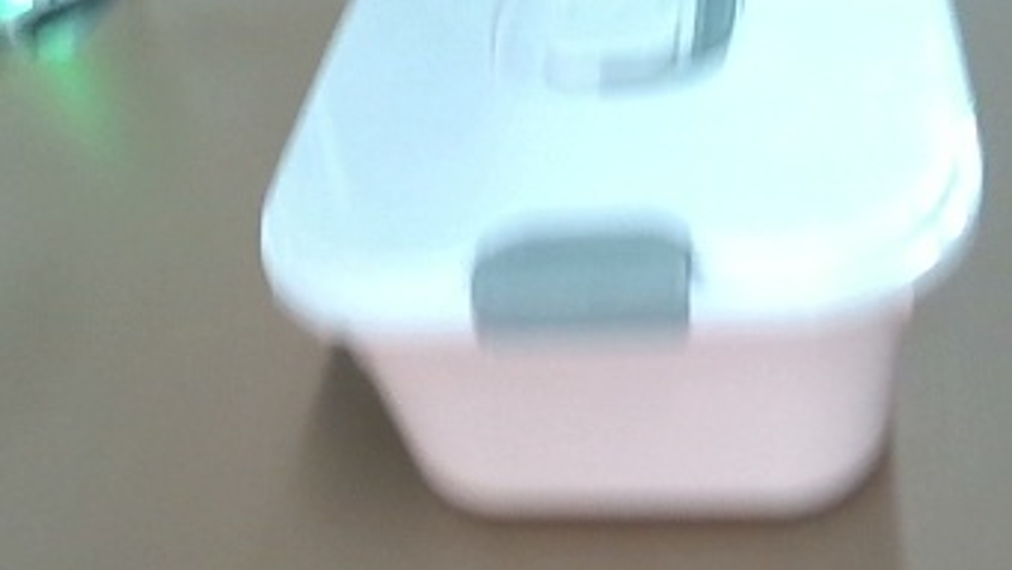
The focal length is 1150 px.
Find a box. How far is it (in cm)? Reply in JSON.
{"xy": [630, 176], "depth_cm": 37.4}
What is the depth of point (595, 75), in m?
0.417
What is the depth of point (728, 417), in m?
0.409
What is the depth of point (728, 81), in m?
0.395
